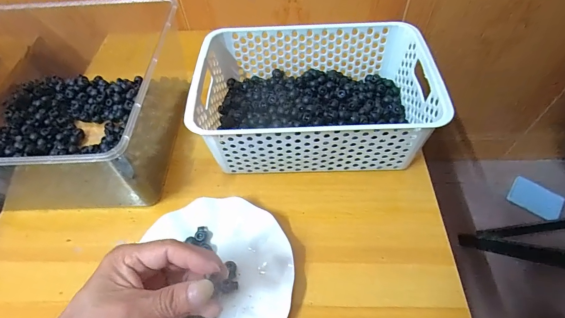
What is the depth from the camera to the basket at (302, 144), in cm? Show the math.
Edge pixels: (183, 115), (454, 108)
Physical size across the view ≈ 39.1 cm
Size in pixels = sqrt((454 - 183)^2 + (115 - 108)^2) = 271 px
Focal length ≈ 310 px
Distance = focal length * physical size / size in pixels = 310 * 39.1 / 271 = 44.7 cm
